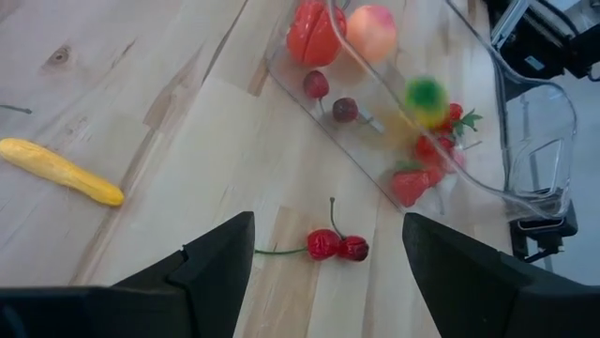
width of the red berry at (323,239) (meters) = 0.02
the stem at (332,198)/the red berry at (323,239) farther from lens = stem
